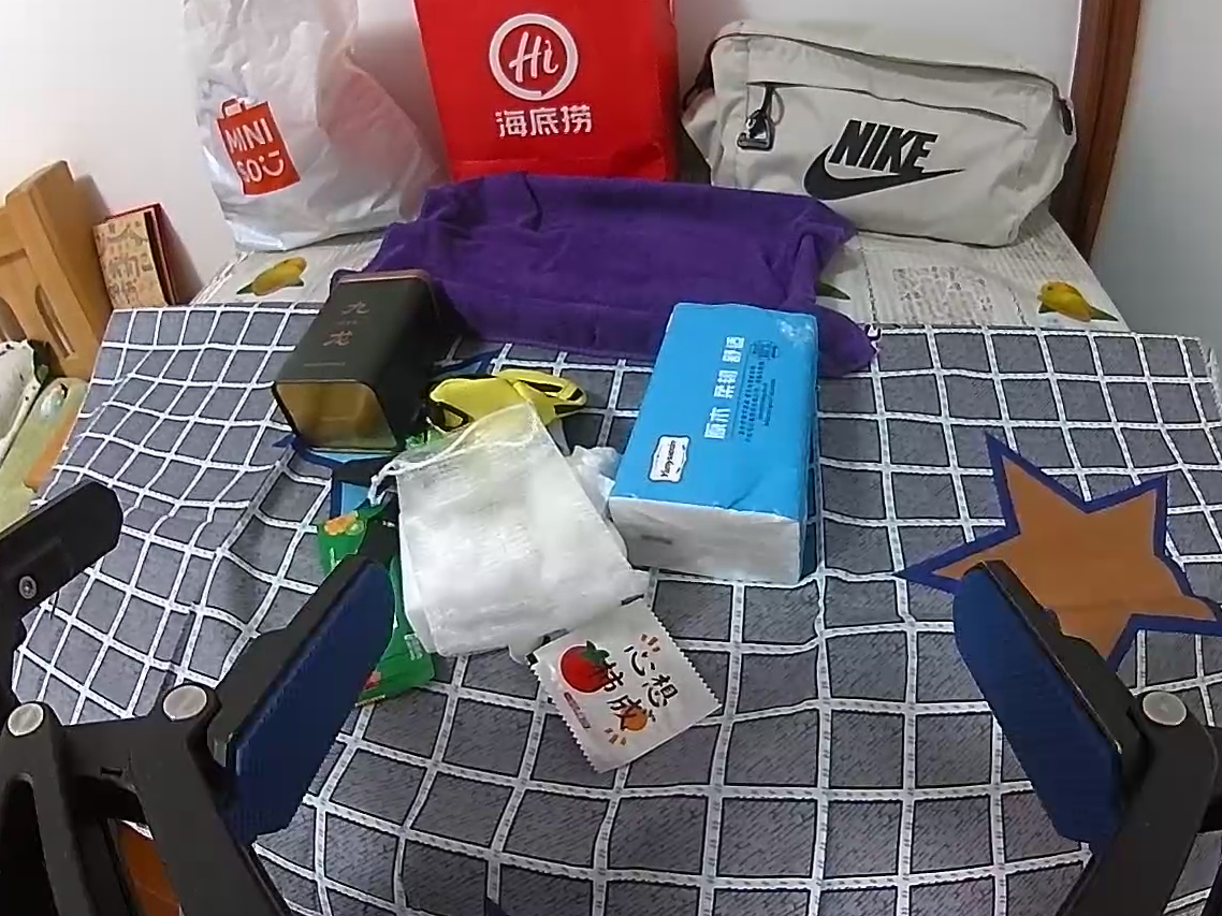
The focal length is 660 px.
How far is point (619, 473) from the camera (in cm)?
30.5
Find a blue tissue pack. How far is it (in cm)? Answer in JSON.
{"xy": [726, 436], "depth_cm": 31.3}
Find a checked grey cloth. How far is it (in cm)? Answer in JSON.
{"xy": [768, 768], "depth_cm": 22.7}
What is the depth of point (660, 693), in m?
0.264
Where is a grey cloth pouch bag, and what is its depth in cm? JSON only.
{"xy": [884, 134], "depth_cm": 53.0}
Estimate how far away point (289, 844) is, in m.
0.199
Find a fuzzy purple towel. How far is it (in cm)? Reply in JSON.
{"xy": [616, 259], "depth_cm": 54.5}
